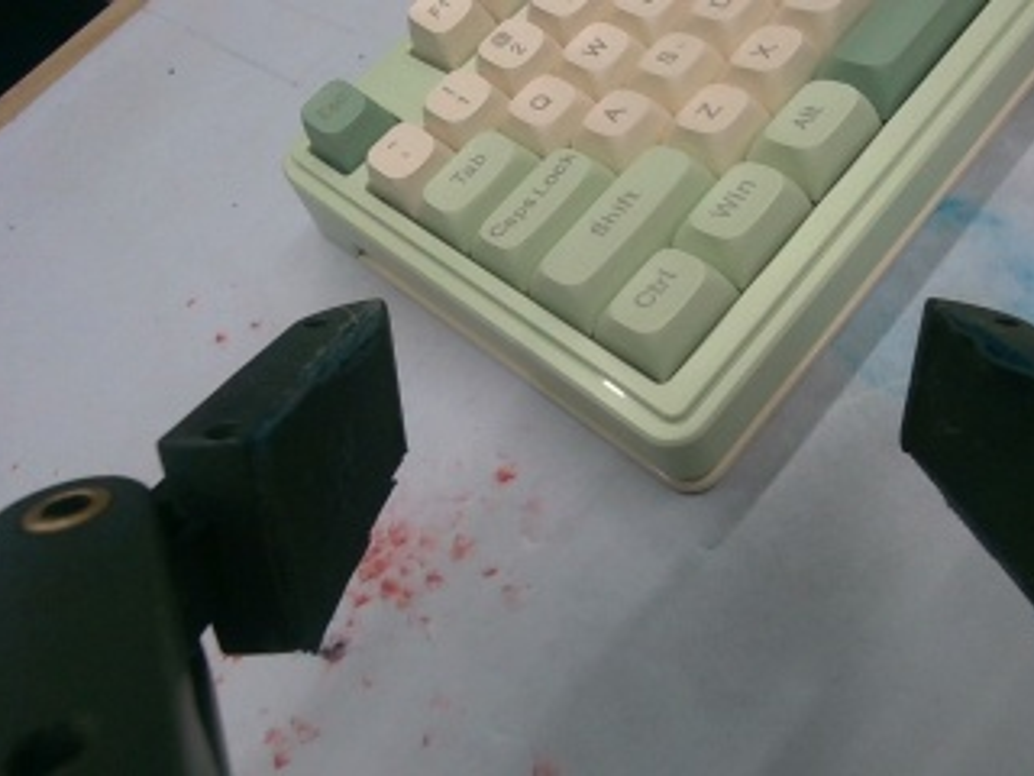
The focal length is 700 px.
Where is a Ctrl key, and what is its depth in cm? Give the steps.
Pixel: (676, 299)
Edge pixels: (626, 359), (703, 263)
Size in pixels = sqrt((703 - 626)^2 + (359 - 263)^2) = 123 px
True size: about 2.2 cm
Depth = focal length * true size / size in pixels = 700 * 2.2 / 123 = 12.5 cm
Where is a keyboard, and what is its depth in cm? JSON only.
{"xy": [638, 176], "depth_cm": 14.0}
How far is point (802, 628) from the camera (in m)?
0.120
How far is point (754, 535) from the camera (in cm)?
13.0
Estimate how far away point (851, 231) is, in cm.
13.1
